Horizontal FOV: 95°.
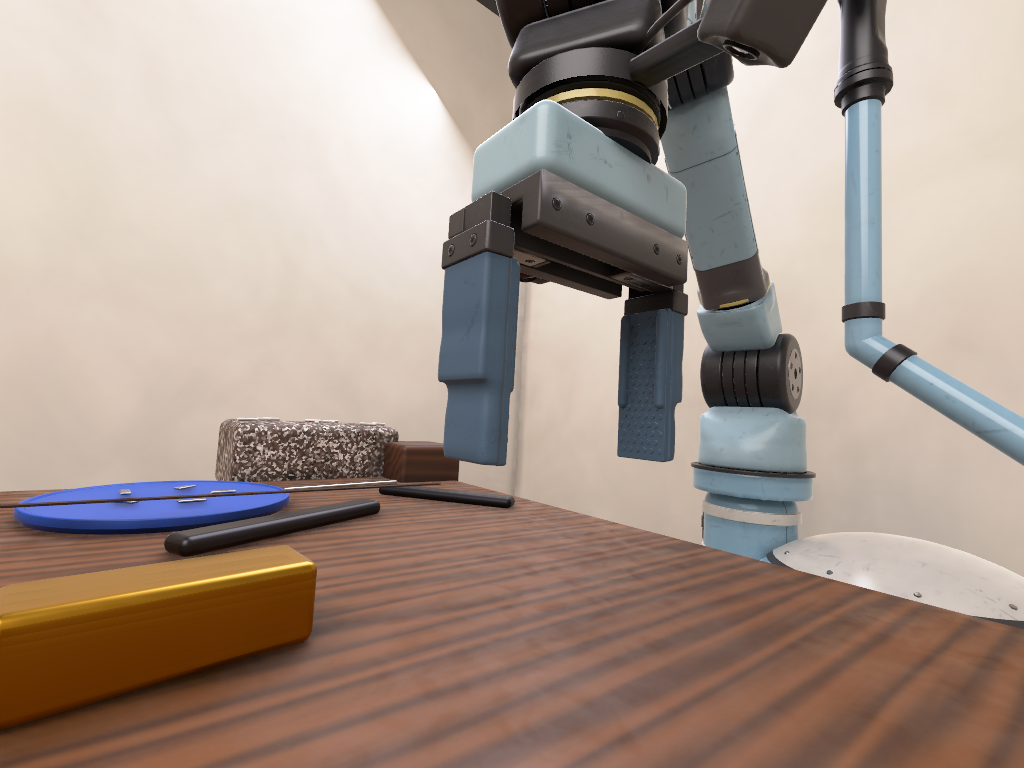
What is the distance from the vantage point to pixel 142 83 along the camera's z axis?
116.1 centimetres

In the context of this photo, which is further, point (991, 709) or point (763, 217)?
point (763, 217)

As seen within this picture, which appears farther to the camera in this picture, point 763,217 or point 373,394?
point 373,394

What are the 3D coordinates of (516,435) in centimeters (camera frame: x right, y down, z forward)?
(1.8, 20.7, 187.8)

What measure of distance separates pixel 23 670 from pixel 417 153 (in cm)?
171.8

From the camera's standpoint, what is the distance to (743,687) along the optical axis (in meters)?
0.242

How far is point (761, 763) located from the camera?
0.614 feet

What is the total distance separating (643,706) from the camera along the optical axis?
0.725 feet

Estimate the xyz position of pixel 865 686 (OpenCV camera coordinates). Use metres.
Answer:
(0.188, 0.161, 0.249)

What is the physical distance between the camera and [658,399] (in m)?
0.225

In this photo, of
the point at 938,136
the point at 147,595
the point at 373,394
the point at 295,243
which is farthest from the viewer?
the point at 373,394

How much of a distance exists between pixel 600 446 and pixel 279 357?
102.0 cm

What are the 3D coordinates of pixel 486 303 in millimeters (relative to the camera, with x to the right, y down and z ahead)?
(-9, -28, 160)

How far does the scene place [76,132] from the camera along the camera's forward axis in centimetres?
108.3

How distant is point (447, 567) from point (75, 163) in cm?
134.6

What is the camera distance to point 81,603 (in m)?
0.199

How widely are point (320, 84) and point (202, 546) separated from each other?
1509mm

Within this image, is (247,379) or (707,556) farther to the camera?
(247,379)

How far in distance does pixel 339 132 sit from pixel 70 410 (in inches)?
41.19

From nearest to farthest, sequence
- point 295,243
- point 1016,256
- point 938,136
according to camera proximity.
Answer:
point 1016,256 → point 938,136 → point 295,243

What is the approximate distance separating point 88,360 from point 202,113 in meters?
0.699

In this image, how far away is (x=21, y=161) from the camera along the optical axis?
1.026 metres

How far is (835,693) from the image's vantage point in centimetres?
24.1
